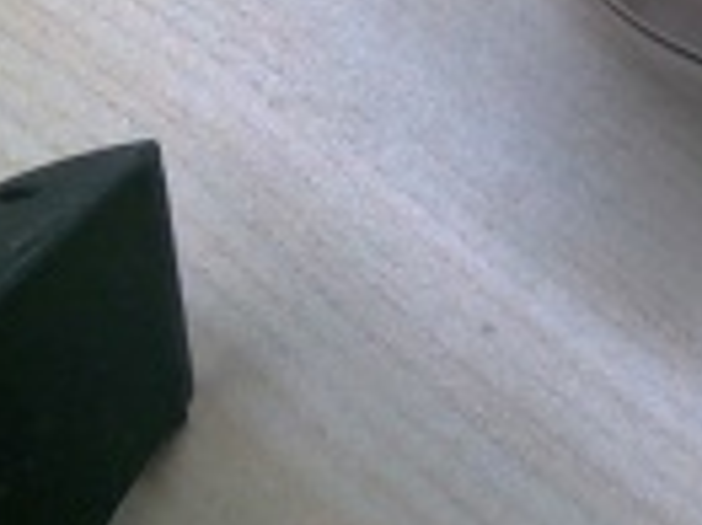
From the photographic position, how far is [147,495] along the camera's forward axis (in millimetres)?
103

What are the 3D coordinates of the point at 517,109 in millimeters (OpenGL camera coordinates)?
(15, 14, -108)

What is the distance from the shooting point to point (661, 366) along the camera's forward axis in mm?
97

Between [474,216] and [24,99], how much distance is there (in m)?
0.045

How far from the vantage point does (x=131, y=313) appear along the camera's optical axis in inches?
3.23

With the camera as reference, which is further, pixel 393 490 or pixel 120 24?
pixel 120 24

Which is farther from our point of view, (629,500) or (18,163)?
(18,163)

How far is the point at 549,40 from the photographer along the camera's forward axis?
110 millimetres

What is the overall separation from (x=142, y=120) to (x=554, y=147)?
0.039m

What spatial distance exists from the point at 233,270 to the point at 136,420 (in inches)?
1.04

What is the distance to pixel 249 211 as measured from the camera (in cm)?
11.0

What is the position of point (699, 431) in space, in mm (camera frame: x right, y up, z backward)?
(28, -14, -94)

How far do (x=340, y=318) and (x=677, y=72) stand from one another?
3.8cm

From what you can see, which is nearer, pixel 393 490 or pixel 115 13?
pixel 393 490

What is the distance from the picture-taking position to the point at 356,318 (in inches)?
4.11

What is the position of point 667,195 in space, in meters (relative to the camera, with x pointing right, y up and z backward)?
(0.028, 0.006, -0.102)

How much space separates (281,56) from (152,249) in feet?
0.122

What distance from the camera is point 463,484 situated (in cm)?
9.7

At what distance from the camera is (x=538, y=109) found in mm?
107

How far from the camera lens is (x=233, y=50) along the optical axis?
0.117m
